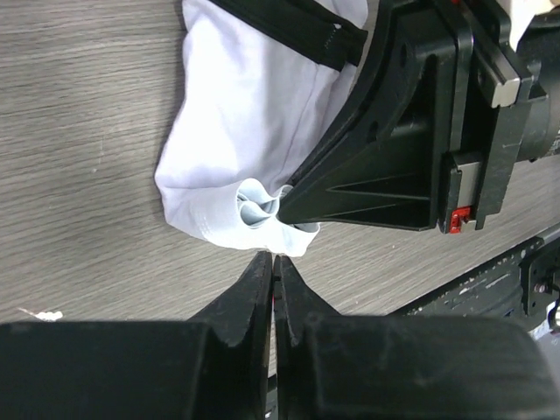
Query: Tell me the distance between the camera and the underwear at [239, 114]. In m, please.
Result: 0.207m
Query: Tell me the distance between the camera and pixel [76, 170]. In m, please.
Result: 0.184m
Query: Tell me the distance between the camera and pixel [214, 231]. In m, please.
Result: 0.192m
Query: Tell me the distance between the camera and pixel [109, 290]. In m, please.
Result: 0.203m
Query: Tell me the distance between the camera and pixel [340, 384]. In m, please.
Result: 0.031m
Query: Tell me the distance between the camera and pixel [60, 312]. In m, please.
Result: 0.193m
